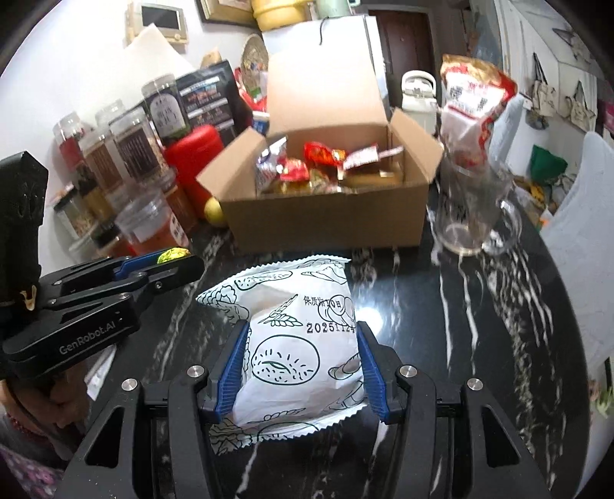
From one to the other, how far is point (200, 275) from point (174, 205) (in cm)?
23.7

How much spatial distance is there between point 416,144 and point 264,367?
0.290 meters

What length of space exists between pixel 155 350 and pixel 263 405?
0.729 ft

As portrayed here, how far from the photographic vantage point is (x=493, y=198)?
0.553 feet

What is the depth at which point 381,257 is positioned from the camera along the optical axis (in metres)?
0.265

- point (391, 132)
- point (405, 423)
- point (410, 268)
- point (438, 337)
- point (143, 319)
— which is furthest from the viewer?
point (391, 132)

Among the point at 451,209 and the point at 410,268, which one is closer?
the point at 451,209

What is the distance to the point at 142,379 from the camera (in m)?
0.203

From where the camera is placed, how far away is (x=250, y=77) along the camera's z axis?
546 millimetres

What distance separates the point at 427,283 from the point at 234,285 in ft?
0.663

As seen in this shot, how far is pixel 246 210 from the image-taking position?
0.255m

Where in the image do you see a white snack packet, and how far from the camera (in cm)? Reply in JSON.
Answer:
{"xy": [299, 342], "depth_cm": 9.6}

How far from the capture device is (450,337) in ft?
0.594

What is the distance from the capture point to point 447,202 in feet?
0.700

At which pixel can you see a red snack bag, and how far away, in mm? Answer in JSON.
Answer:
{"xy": [468, 100], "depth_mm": 244}

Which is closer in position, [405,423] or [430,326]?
[405,423]

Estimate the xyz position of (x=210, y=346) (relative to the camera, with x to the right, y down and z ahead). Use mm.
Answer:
(-97, 89, 225)

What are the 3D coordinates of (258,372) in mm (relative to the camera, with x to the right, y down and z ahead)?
(-18, 46, 89)

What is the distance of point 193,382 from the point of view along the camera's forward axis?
0.066 meters

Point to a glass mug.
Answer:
[476, 215]
